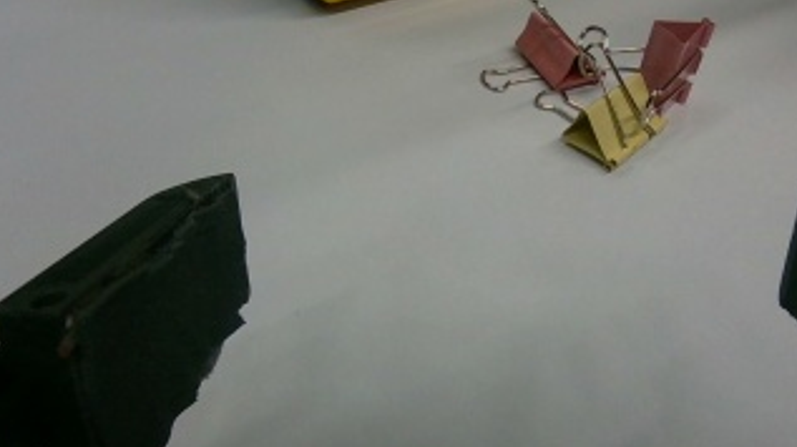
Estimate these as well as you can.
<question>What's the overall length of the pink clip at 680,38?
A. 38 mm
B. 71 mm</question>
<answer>A</answer>
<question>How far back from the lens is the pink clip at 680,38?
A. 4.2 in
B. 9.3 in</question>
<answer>B</answer>
